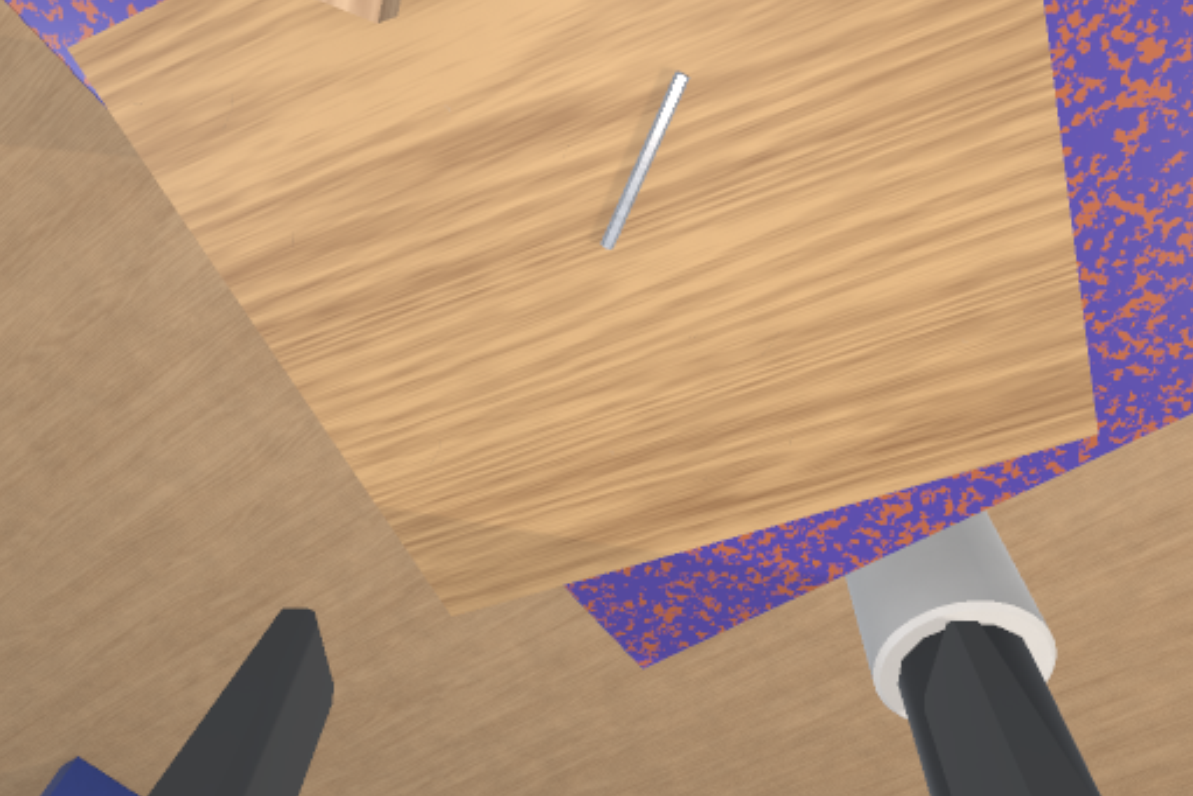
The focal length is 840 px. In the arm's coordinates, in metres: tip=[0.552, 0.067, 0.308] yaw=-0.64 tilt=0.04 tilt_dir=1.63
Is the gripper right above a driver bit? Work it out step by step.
Driver bit: pixel (645, 159)
Going straight down, the gripper lands at: (657, 157)
Gap right in the picture ≈ -0.004 m
Gap up in the picture ≈ 0.000 m
Picture right, in the arm's axes = (cos(yaw), sin(yaw)) = (cos(-0.64), sin(-0.64)) = (0.802, -0.597)
Picture up, in the arm's axes = (-sin(yaw), cos(yaw)) = (0.597, 0.802)
Move = gap right · picture right + gap up · picture up = -0.004 · (0.802, -0.597) + 0.000 · (0.597, 0.802) = (-0.003, 0.002) m
Target = tip + move = (0.552, 0.067) + (-0.003, 0.002) = (0.549, 0.069) m
Distance to move = √((-0.003)² + 0.002²) = 0.004 m
Lined up (within 0.02 m)? 0.004 < 0.02, so yes
